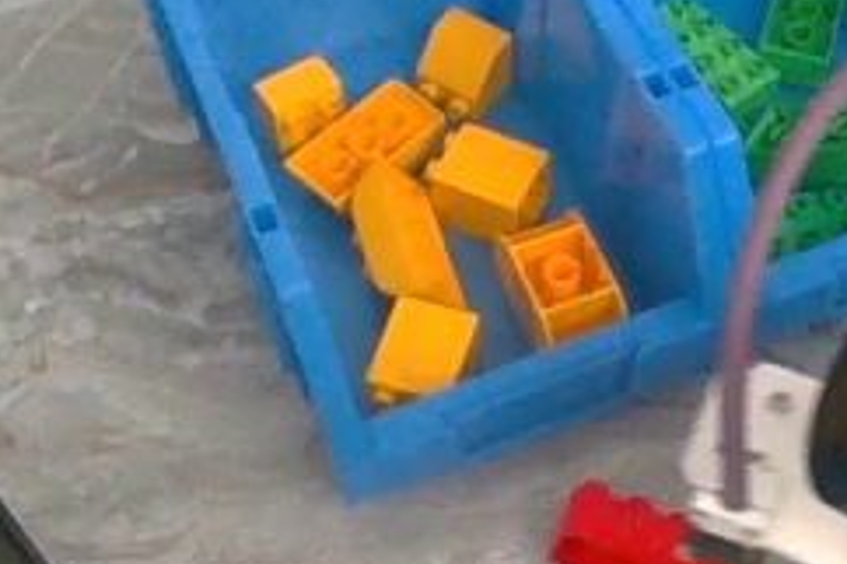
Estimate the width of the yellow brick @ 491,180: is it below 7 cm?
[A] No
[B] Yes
B
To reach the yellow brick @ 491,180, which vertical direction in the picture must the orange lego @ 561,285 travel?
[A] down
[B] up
B
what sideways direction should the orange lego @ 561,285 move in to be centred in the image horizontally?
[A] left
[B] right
A
